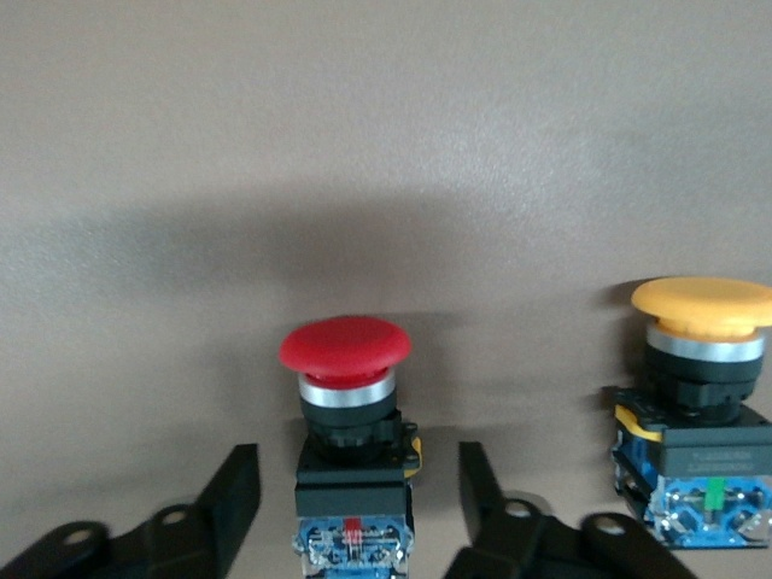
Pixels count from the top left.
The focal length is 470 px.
(1) Wrist camera view: which way, up or down, to aim the gripper at the orange-capped button at pixel (700, 386)?
Solution: up
(2) For the orange-capped button at pixel (700, 386), what's the left/right correction for the gripper, in inches? Leave out the unit. Positive means left.
Solution: -3.7
(3) Where along the depth axis is the orange-capped button at pixel (700, 386), counting from the camera, in inches? Leave out the unit.
Solution: 4.9
